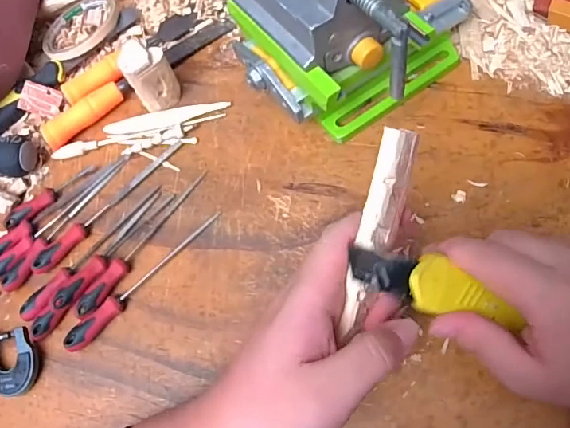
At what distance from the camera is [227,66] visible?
1.345ft

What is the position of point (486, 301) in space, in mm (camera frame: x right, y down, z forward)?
(105, 46, 239)

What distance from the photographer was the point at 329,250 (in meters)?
0.238

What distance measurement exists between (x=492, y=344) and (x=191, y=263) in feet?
0.688

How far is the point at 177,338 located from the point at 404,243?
166mm

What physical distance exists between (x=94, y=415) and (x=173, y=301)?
103 millimetres

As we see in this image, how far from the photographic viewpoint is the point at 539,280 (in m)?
0.206

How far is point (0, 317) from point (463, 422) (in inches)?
13.87

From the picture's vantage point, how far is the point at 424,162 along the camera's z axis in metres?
0.346

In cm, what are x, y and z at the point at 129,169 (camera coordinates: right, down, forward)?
(-12.5, -3.5, 38.0)

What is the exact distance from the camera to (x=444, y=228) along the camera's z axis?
1.058 feet

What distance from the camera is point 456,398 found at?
0.281 metres

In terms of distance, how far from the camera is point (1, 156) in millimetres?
372

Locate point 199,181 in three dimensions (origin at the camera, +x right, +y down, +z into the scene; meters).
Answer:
(-0.065, -0.024, 0.367)

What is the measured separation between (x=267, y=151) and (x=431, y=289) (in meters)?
0.183

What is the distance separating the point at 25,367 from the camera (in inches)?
12.33

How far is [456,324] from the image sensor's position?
229 millimetres
